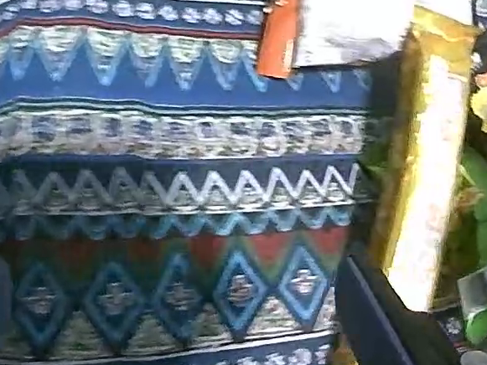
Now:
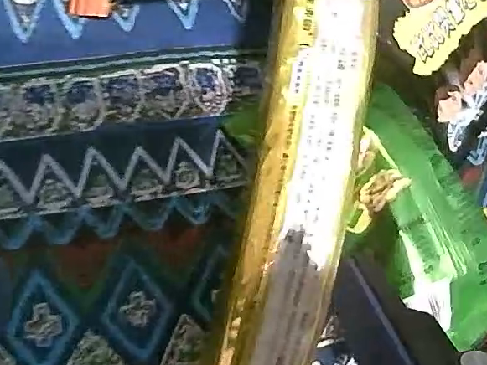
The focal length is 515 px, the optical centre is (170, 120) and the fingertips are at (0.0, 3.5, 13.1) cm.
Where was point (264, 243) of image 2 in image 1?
[396, 240]
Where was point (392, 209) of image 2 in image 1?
[473, 211]
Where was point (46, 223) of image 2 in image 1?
[244, 218]
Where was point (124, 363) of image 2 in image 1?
[294, 320]
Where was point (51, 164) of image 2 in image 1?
[248, 177]
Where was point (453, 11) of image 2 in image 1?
out of view
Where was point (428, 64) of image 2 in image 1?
out of view
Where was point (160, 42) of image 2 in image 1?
[318, 100]
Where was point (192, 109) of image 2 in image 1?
[339, 147]
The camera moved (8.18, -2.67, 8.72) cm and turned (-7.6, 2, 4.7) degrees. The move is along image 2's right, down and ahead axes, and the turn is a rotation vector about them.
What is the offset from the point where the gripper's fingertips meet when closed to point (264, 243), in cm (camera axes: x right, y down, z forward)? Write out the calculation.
Same point in image 1: (396, 240)
Lens distortion: too large to triangulate
Estimated depth: about 15.1 cm
Right of the camera: about 2.9 cm
Down from the camera: about 3.7 cm
Offset = (right, down, depth) - fingertips = (2.9, 3.7, 15.1) - (0.0, 3.5, 13.1) = (2.9, 0.2, 2.0) cm
Between the fingers? no
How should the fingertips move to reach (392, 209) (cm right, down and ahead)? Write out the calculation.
Same point in image 1: (473, 211)
Lens distortion: too large to triangulate
Estimated depth: about 16.1 cm
Right of the camera: about 7.5 cm
Down from the camera: about 3.0 cm
Offset = (right, down, depth) - fingertips = (7.5, 3.0, 16.1) - (0.0, 3.5, 13.1) = (7.5, -0.5, 3.0) cm
Between the fingers? no
